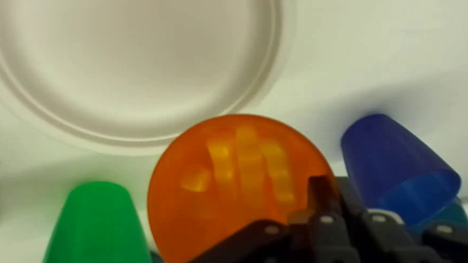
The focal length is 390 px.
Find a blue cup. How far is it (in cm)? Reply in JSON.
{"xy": [422, 194], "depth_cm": 33.1}
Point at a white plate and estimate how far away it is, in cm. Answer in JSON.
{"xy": [124, 48], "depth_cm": 23.8}
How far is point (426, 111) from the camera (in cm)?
36.5
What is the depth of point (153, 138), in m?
0.285
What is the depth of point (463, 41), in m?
0.310
